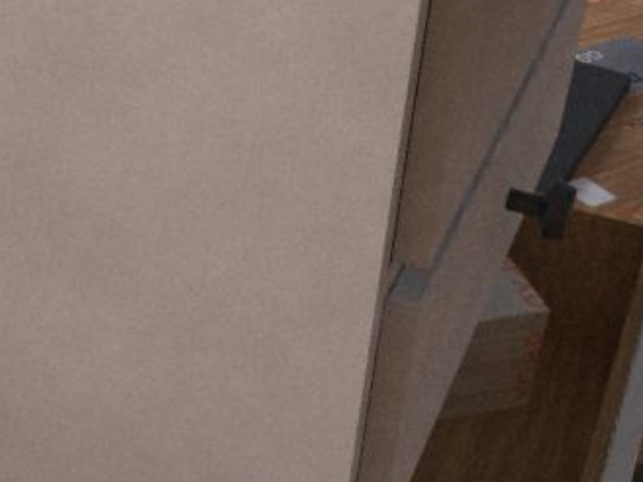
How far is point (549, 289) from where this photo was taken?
2.760 ft

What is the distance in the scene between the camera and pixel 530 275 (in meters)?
0.841

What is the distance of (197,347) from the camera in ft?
1.552

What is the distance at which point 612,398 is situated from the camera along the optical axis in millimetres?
670
